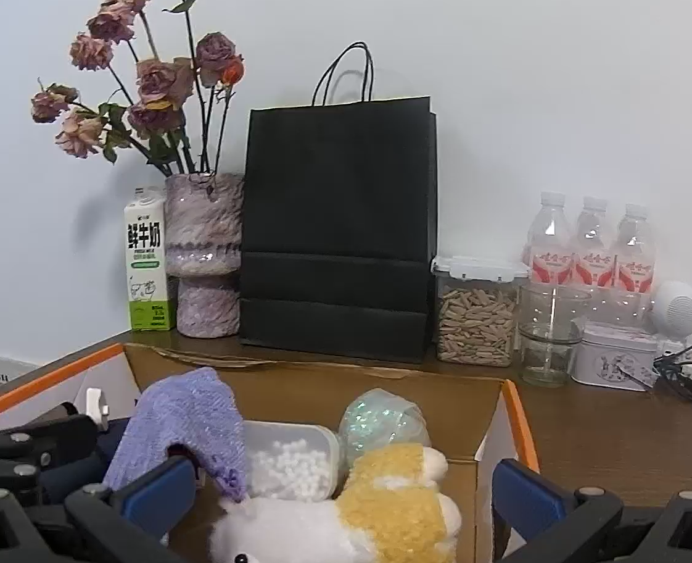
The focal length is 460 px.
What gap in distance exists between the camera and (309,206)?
575mm

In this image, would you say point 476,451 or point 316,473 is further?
point 476,451

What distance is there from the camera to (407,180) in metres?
0.53

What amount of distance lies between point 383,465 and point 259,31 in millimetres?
694

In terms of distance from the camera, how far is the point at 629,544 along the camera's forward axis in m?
0.07

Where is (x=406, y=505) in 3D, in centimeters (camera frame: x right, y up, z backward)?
(2.6, -9.5, -17.8)

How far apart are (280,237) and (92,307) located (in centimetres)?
51.6

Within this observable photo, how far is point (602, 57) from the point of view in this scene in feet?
1.73

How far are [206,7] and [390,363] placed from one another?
2.221 ft

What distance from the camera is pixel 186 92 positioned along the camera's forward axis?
53.5 cm

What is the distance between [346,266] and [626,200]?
1.322 feet

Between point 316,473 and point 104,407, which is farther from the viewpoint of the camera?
point 104,407

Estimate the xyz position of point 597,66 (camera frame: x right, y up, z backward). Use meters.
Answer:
(0.351, 0.320, -0.533)

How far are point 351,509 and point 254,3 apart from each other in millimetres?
761

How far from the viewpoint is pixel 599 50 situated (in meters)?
0.53

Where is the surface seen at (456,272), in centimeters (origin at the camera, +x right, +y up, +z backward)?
(12.7, 1.2, -52.4)

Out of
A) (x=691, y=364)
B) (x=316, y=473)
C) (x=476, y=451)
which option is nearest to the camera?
(x=316, y=473)

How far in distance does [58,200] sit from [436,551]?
38.70 inches

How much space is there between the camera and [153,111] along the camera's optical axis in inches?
20.35

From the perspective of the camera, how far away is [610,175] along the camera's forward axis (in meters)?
0.55

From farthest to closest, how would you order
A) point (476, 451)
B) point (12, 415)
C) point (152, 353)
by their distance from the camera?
point (152, 353)
point (476, 451)
point (12, 415)

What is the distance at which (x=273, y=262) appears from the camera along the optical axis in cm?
59.5
